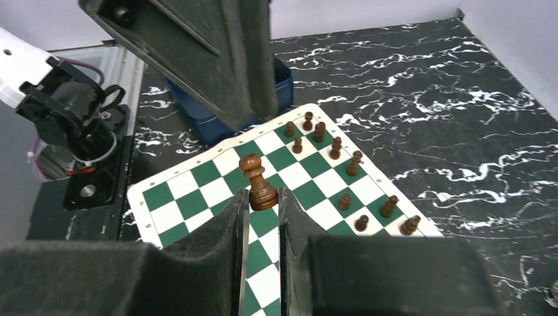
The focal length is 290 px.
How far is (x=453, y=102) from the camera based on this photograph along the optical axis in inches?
19.81

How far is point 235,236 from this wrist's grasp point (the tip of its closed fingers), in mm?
61

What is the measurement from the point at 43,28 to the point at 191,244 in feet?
2.429

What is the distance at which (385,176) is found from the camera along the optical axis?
41.8 centimetres

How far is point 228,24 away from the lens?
12.7cm

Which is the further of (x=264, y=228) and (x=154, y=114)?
(x=154, y=114)

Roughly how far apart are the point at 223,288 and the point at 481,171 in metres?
0.474

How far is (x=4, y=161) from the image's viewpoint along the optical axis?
1.484 feet

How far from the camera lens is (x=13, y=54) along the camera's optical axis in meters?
0.314

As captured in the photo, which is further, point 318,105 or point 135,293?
point 318,105

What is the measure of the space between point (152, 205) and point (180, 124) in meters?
0.153

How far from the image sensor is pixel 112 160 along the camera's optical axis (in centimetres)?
44.1

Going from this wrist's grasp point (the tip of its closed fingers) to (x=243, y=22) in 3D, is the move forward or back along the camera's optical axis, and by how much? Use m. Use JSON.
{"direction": "back", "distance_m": 0.020}

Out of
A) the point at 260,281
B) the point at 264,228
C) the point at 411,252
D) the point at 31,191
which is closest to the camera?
the point at 411,252

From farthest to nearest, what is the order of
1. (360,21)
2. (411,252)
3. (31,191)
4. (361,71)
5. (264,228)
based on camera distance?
(360,21) → (361,71) → (31,191) → (264,228) → (411,252)

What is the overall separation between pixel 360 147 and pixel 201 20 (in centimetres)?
36.4

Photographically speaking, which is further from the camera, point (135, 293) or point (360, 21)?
point (360, 21)

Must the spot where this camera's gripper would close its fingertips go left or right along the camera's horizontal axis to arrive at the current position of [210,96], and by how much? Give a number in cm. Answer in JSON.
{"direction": "left", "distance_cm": 2.6}

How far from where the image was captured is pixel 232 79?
5.34 inches

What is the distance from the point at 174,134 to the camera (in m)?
0.475

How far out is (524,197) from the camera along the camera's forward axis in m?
0.397

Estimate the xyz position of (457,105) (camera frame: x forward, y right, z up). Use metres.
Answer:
(0.499, 0.314, 0.099)

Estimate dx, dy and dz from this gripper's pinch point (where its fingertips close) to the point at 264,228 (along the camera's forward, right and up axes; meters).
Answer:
(0.228, -0.012, -0.071)

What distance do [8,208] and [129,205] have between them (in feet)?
0.572

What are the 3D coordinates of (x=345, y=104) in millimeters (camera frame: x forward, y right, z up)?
(505, 116, 100)

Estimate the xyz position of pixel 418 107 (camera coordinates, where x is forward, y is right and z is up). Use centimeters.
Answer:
(49.8, 24.3, 9.3)

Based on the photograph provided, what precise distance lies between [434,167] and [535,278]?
17.4 cm
